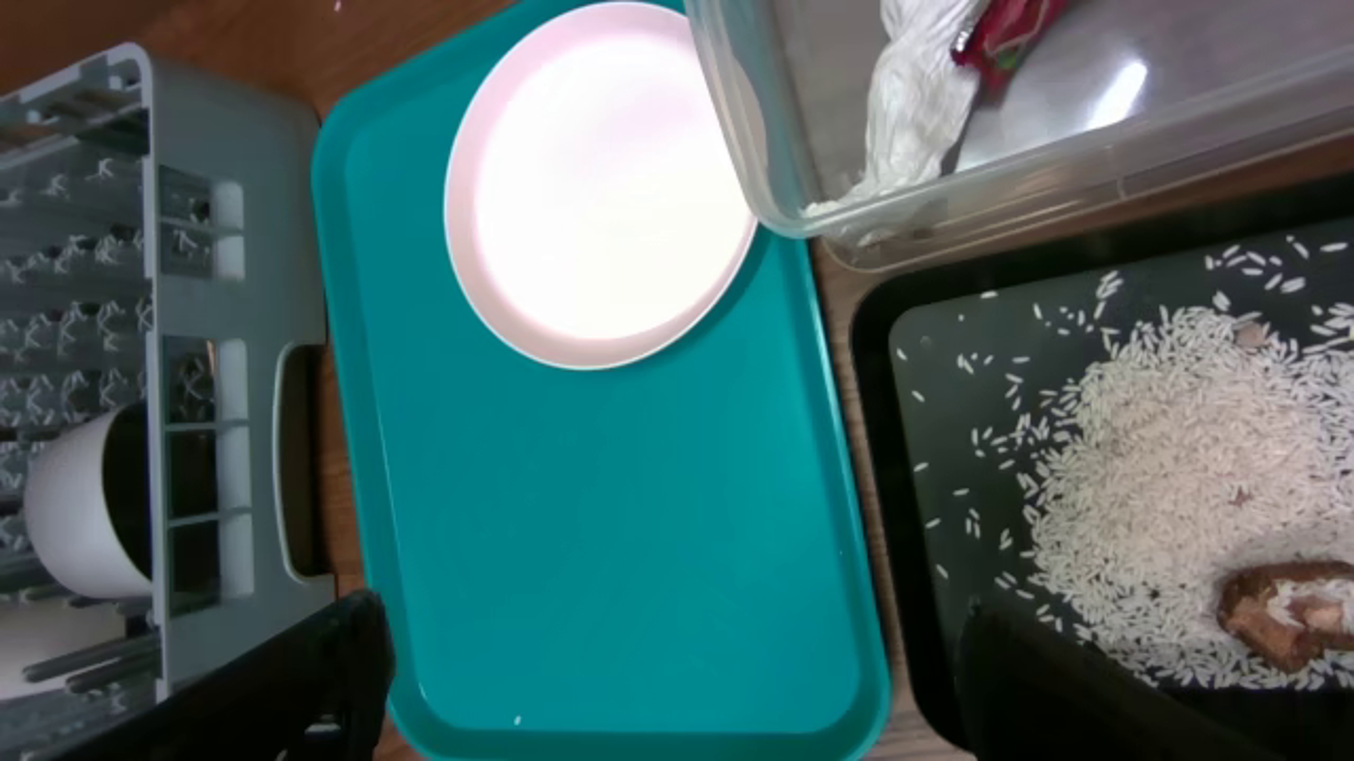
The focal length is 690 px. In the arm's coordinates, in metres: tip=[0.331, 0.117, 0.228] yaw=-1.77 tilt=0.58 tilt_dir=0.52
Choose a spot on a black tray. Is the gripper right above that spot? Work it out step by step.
Black tray: at (1291, 719)
Where the gripper would land: (877, 457)
Error right in the picture ≈ 0.145 m
Error up in the picture ≈ -0.086 m
Picture right, in the arm's axes = (cos(yaw), sin(yaw)) = (cos(-1.77), sin(-1.77)) = (-0.198, -0.980)
Picture up, in the arm's axes = (-sin(yaw), cos(yaw)) = (0.980, -0.198)
Move = error right * picture right + error up * picture up = 0.145 * (-0.198, -0.980) + (-0.086) * (0.980, -0.198) = (-0.113, -0.125) m
Goal = tip + move = (0.331, 0.117) + (-0.113, -0.125) = (0.218, -0.008) m
Length of the move = sqrt((-0.113)^2 + (-0.125)^2) = 0.169 m
Lined up (within 0.02 m)? 0.169 >= 0.02, so no
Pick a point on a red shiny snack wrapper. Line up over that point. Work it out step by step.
Red shiny snack wrapper: at (989, 56)
Where the gripper would land: (877, 457)
Error right in the picture ≈ 0.044 m
Error up in the picture ≈ 0.161 m
Picture right, in the arm's axes = (cos(yaw), sin(yaw)) = (cos(-1.77), sin(-1.77)) = (-0.198, -0.980)
Picture up, in the arm's axes = (-sin(yaw), cos(yaw)) = (0.980, -0.198)
Move = error right * picture right + error up * picture up = 0.044 * (-0.198, -0.980) + 0.161 * (0.980, -0.198) = (0.149, -0.075) m
Goal = tip + move = (0.331, 0.117) + (0.149, -0.075) = (0.480, 0.042) m
Length of the move = sqrt(0.149^2 + (-0.075)^2) = 0.167 m
Lined up before moving (within 0.02 m)? 0.167 >= 0.02, so no
